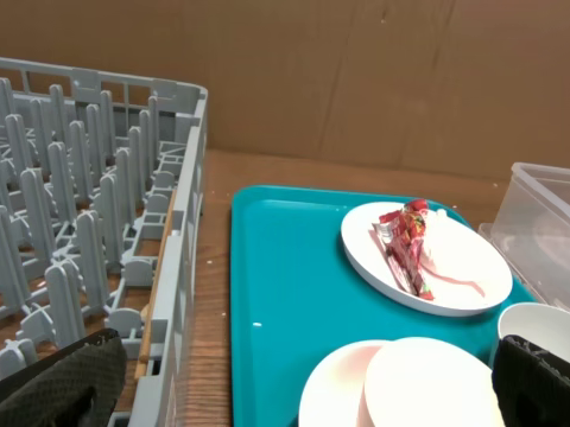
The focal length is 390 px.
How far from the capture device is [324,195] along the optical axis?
0.500m

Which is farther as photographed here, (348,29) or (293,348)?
(348,29)

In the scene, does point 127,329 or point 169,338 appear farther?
point 127,329

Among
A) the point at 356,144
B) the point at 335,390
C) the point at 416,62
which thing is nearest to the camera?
the point at 335,390

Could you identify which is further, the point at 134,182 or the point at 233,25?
the point at 233,25

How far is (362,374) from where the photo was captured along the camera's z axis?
24.2 cm

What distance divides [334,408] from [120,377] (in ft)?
0.526

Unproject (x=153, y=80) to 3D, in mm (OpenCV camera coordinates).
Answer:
(-169, -173, 512)

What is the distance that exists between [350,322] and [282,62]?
38.2cm

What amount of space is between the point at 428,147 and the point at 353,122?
0.145 metres

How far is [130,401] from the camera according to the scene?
236 mm

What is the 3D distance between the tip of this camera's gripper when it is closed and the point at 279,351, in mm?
211

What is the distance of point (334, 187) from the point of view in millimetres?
560

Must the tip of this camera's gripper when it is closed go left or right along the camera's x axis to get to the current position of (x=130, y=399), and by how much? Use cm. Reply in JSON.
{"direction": "left", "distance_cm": 9.9}

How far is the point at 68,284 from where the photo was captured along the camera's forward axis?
0.702ft

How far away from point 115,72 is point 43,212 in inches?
11.89

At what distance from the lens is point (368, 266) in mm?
385

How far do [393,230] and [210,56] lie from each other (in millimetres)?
341

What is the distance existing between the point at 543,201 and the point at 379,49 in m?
0.308

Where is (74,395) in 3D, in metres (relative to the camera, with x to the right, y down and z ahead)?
(-0.042, 0.036, 0.079)

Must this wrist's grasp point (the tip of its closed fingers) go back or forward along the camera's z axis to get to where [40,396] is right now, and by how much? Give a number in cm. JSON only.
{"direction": "back", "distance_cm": 2.5}

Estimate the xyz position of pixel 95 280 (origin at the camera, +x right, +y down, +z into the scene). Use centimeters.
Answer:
(-13.1, 4.7, 27.6)

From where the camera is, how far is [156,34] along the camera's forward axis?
0.516 m

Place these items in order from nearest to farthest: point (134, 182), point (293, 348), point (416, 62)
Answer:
1. point (293, 348)
2. point (134, 182)
3. point (416, 62)

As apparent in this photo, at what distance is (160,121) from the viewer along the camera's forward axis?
538mm

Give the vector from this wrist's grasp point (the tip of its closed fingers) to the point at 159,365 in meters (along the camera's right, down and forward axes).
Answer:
(-0.059, 0.032, 0.074)

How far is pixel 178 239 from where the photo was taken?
0.231 meters
